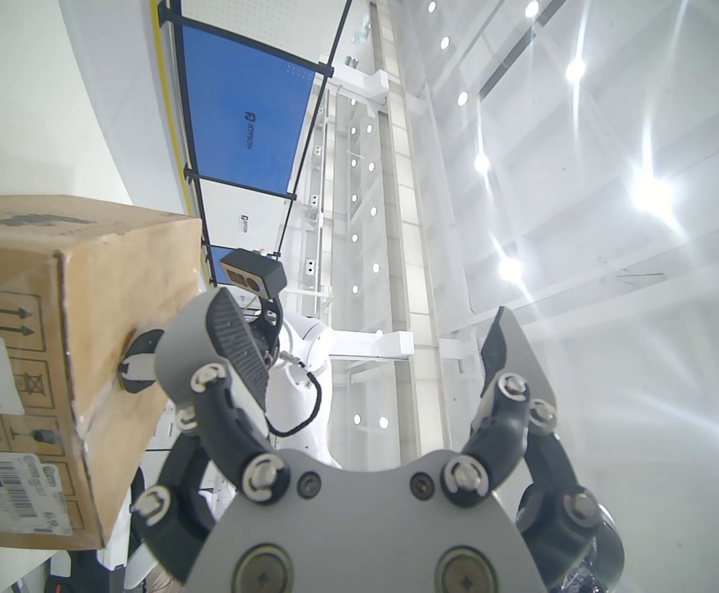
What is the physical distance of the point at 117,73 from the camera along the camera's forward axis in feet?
4.315

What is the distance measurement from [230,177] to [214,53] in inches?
49.08

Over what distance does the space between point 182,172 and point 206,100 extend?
854 millimetres

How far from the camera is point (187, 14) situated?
157.5 cm

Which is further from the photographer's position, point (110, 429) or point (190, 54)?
point (190, 54)

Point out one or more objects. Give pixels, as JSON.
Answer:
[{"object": "white barcode label", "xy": [30, 496]}]

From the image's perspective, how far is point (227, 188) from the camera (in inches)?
119.56

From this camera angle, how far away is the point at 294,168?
3.070m

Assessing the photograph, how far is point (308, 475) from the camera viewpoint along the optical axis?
2.61 inches

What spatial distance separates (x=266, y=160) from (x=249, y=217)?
3.288ft

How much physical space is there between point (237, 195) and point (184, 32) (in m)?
1.609

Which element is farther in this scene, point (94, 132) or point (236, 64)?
point (236, 64)

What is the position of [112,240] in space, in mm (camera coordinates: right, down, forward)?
(-166, -36, 166)

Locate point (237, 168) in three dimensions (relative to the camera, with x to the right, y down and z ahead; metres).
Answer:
(-1.382, -1.362, 2.798)

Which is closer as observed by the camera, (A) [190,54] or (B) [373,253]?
(A) [190,54]

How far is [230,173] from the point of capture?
112.83 inches

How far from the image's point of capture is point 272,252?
4.299 m

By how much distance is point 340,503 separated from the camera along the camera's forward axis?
6.0cm
